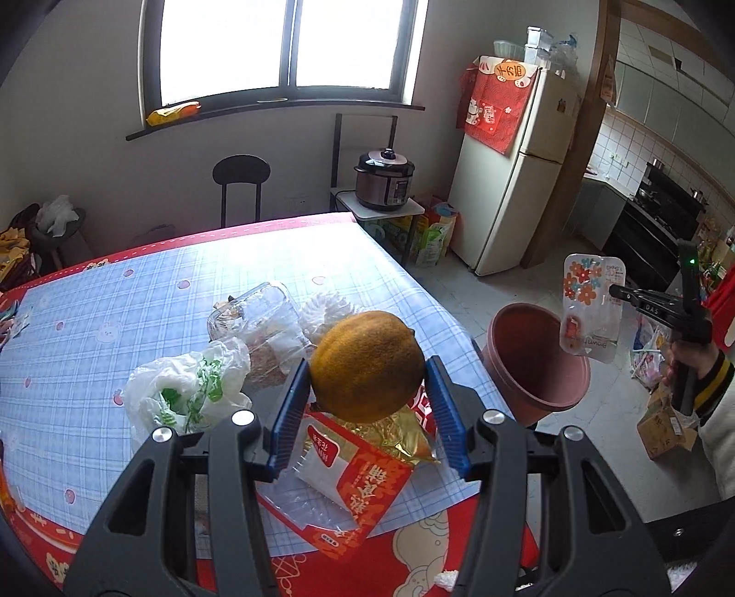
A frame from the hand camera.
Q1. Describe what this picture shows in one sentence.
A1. A gripper works above a table with a blue checked cover and scattered packaging, in a room with a window, a fridge, an electric cooker and a bin, while another gripper is held up on the right.

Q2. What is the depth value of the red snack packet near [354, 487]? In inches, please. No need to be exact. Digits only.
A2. 8

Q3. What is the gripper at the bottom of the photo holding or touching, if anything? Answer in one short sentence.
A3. It is holding a round, brownish-orange fruit.

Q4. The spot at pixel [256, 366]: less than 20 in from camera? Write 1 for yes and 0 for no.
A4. 1

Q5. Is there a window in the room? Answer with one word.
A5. Yes

